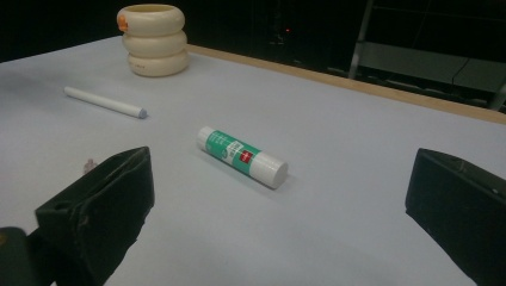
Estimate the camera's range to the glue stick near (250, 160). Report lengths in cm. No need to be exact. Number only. 23
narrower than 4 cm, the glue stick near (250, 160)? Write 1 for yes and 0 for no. 1
